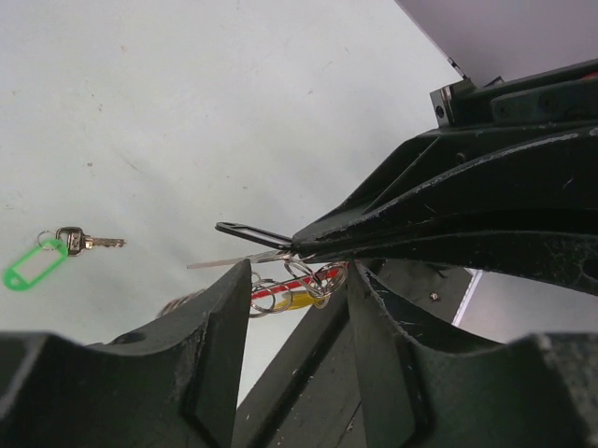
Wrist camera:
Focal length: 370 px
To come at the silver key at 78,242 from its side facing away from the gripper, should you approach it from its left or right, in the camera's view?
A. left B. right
A

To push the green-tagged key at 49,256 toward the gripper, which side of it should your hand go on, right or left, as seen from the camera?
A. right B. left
B

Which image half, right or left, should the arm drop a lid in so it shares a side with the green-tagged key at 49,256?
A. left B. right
A

